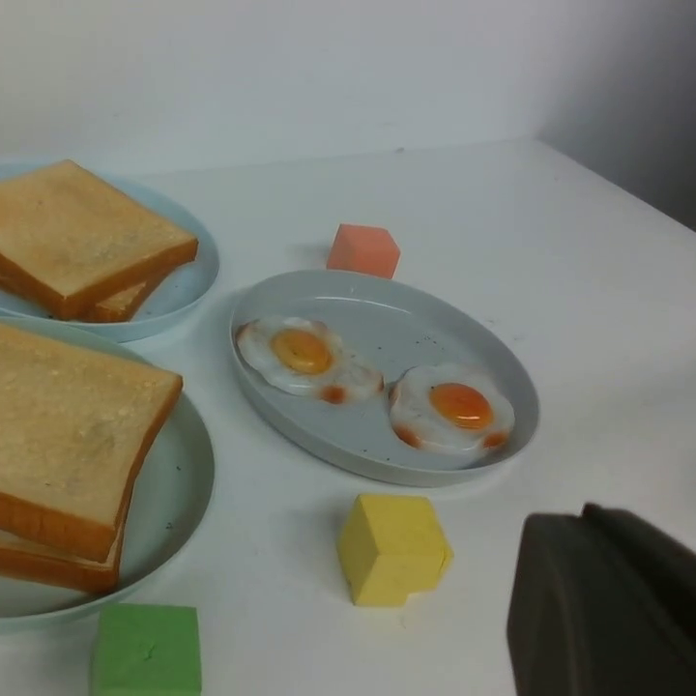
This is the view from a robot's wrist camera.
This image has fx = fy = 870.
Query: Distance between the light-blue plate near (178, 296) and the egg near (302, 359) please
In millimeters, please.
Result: 99 mm
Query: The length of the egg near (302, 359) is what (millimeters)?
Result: 91 mm
